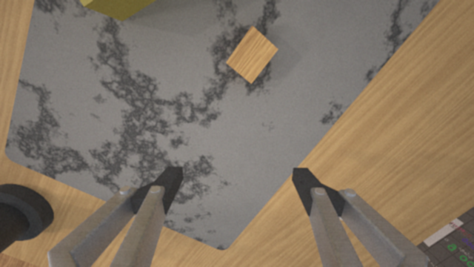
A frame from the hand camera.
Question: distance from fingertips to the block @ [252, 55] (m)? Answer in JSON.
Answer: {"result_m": 0.123}

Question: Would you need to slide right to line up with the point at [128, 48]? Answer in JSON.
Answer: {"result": false}

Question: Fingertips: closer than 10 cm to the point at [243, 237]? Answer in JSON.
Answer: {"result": false}

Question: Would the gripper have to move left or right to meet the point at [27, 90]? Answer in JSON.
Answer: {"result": "left"}

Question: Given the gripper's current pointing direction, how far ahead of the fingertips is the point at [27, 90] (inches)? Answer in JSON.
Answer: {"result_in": 4.5}

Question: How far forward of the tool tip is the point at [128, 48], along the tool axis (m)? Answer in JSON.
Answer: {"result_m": 0.117}

